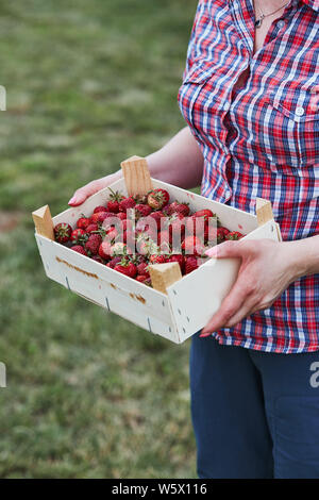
Q: distance the pile of strawberries seen at (144, 233) and the white wooden crate seen at (139, 296)
I need it in metres.
A: Straight line: 0.14m.
Q: I'd like the distance from the camera to the pile of strawberries seen at (144, 233). I need it in metres.
A: 1.46m.
Q: Between the point at (282, 199) and the point at (230, 145), how far is it (metres)?
A: It's about 0.11m.
Q: Please give distance of the point at (242, 156) from the point at (228, 313). I need it in metres.
A: Around 0.22m, point to point.
Q: Give me the range from the camera to the white wooden crate seen at (139, 296). I need it in metres.
A: Approximately 1.35m.
Q: What's the camera depth reading for the point at (230, 145) (metres)?
A: About 1.43m.
Q: If I'm looking through this camera, how far away is the point at (228, 313) (metres)?
A: Around 1.36m.
Q: What's the depth of the point at (282, 199) in this frame (metres)?
A: Roughly 1.40m.
